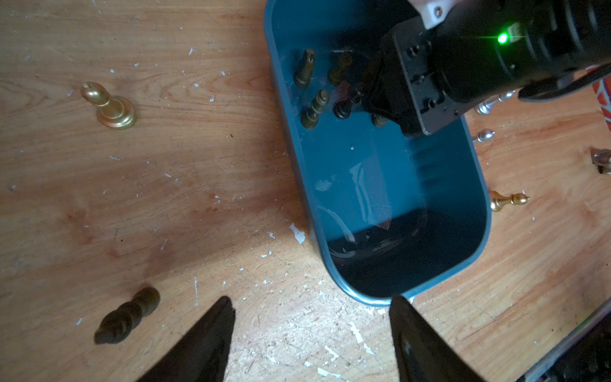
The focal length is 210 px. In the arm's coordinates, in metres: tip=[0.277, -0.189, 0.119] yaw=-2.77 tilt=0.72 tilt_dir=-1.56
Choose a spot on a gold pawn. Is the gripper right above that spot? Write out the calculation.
Gold pawn: pixel (115, 113)
Where the gripper would land: (274, 268)
Gap right in the picture ≈ -0.127 m
Gap up in the picture ≈ 0.113 m
Picture right, in the arm's axes = (cos(yaw), sin(yaw)) = (cos(-2.77), sin(-2.77)) = (-0.932, -0.363)
Picture up, in the arm's axes = (-sin(yaw), cos(yaw)) = (0.363, -0.932)
Move = gap right × picture right + gap up × picture up = -0.127 × (-0.932, -0.363) + 0.113 × (0.363, -0.932) = (0.159, -0.059) m
Target = tip + move = (0.277, -0.189) + (0.159, -0.059) = (0.436, -0.248) m
Length of the move = √(0.159² + (-0.059)²) = 0.170 m
Lined up (within 0.02 m)? 0.170 ≥ 0.02, so no
